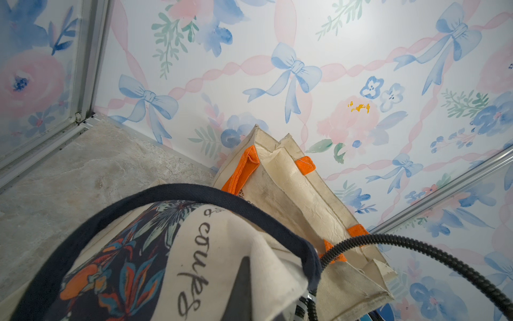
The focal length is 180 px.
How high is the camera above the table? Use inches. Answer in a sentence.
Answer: The camera is 14.1 inches above the table.
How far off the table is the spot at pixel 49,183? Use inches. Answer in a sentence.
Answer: The spot at pixel 49,183 is 0.0 inches above the table.
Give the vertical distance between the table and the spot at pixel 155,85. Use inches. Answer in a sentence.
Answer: Measured up from the table, the spot at pixel 155,85 is at 5.1 inches.
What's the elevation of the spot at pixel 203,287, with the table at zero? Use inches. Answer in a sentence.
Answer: The spot at pixel 203,287 is 10.2 inches above the table.
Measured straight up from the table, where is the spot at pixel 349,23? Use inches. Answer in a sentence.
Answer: The spot at pixel 349,23 is 19.5 inches above the table.
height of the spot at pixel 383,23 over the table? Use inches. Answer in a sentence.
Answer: Relative to the table, the height of the spot at pixel 383,23 is 21.4 inches.
